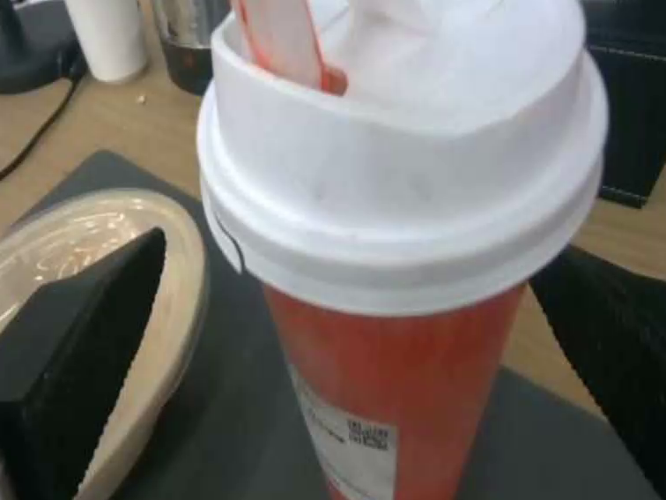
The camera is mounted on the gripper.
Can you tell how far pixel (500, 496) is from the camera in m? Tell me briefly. Pixel (500, 496) sits 0.223 meters from the camera.
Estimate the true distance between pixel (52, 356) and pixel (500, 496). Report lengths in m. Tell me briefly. distance from pixel (52, 356) to pixel (500, 496) is roughly 0.216 meters
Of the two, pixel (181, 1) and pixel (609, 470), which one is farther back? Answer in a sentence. Of pixel (181, 1) and pixel (609, 470), the camera is farther from pixel (181, 1).
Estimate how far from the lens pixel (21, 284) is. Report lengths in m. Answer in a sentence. The distance between the camera and pixel (21, 284) comes out to 0.243 meters.
